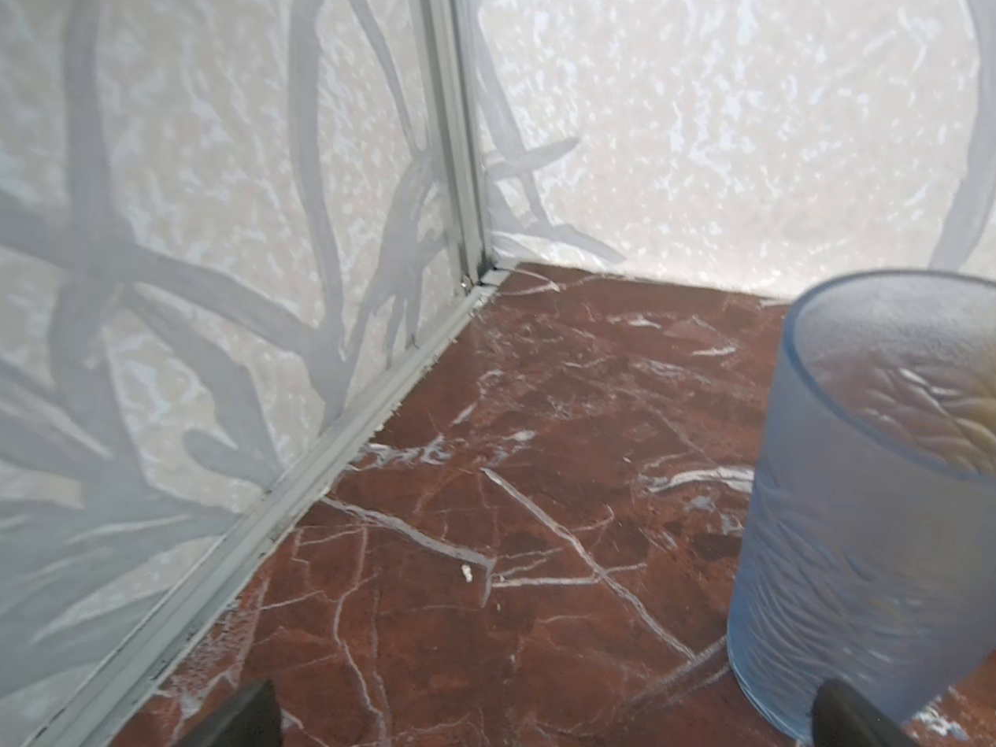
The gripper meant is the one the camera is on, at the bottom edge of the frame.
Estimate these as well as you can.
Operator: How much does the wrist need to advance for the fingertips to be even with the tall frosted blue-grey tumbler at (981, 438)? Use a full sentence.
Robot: The approach depth from the fingertips to the tall frosted blue-grey tumbler is about 0.078 m.
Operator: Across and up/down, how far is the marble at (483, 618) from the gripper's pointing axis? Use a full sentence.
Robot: The alignment correction needed for the marble at (483, 618) in the end effector's frame is 0.028 m to the left and 0.095 m down.
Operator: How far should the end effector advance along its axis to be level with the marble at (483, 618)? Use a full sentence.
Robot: The approach-axis offset between the TCP and the marble at (483, 618) is 0.111 m.
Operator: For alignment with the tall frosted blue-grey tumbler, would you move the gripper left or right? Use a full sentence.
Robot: Horizontally, the tall frosted blue-grey tumbler is offset from the gripper to the right.
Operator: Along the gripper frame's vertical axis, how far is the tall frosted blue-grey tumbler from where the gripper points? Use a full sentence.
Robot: In the gripper frame, the vertical correction needed to align with the tall frosted blue-grey tumbler is 0.008 m up.
